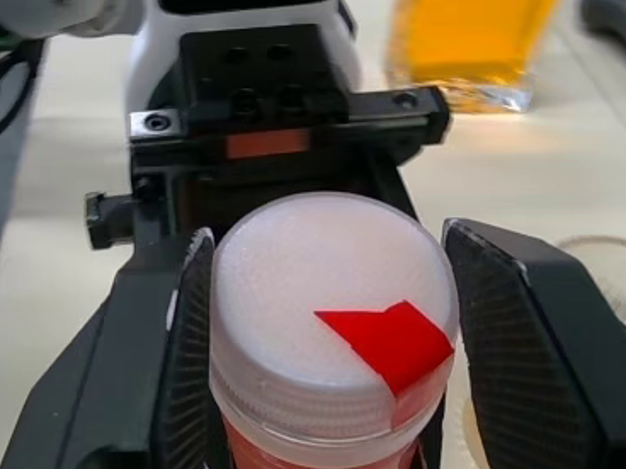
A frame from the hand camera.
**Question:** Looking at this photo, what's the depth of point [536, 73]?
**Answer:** Close to 19.1 inches.

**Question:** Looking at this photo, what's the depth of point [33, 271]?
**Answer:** Close to 12.6 inches.

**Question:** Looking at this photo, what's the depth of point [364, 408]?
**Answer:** Close to 3.4 inches.

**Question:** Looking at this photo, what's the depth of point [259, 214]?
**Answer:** Close to 4.1 inches.

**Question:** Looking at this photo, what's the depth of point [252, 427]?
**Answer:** Close to 3.7 inches.

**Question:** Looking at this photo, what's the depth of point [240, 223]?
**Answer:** Close to 4.1 inches.

